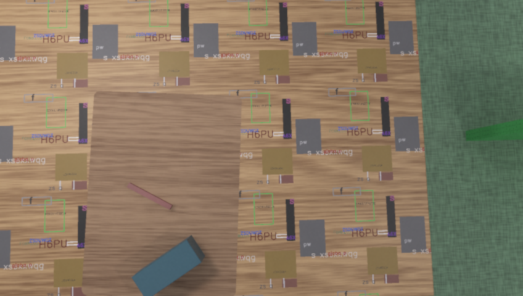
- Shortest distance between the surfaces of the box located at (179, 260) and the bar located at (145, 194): 66 mm
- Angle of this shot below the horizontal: 85 degrees
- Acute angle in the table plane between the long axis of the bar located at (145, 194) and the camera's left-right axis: 28 degrees
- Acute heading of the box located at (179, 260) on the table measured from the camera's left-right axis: 34 degrees
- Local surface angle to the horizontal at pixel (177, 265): 0 degrees
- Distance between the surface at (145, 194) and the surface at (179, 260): 151 mm
